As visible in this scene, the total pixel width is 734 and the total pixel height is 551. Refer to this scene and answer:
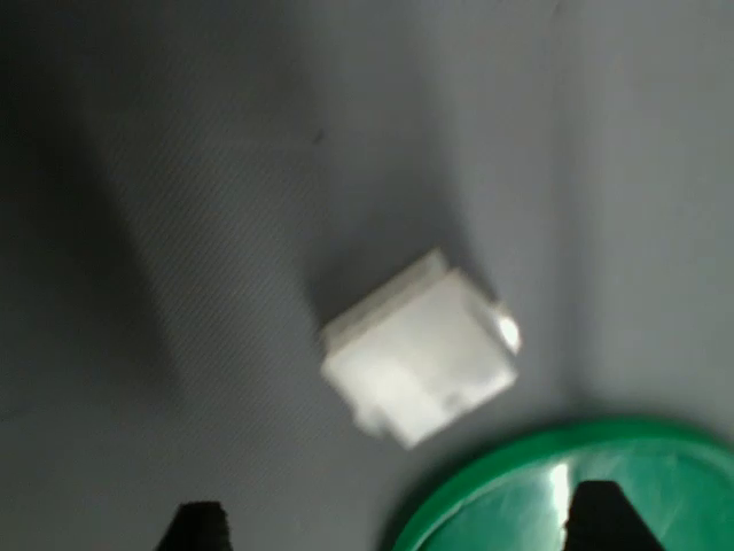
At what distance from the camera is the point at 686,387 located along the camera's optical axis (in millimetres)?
142

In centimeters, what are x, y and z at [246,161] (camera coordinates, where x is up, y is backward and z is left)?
(1.8, -11.0, 1.9)

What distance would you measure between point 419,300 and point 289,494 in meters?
0.054

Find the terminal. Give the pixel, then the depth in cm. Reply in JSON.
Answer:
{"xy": [419, 350], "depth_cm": 11.8}

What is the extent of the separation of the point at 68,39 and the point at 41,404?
0.065 metres

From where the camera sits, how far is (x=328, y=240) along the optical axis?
0.387 ft

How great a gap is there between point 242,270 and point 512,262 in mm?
47

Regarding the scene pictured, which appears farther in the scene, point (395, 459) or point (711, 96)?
point (395, 459)

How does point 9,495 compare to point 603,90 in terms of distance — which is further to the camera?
point 9,495

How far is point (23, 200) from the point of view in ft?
0.358

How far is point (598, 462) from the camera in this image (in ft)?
0.466

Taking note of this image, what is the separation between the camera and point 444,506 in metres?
0.143

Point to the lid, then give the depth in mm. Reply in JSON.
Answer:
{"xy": [505, 511], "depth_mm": 146}

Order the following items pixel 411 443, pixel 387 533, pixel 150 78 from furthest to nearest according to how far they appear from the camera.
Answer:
1. pixel 387 533
2. pixel 411 443
3. pixel 150 78

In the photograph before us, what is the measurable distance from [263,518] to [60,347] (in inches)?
2.14

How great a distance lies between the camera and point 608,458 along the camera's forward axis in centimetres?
14.2

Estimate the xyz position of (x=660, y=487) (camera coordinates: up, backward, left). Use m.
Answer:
(-0.044, -0.147, -0.061)

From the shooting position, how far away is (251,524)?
145mm

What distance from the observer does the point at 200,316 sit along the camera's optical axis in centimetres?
12.2
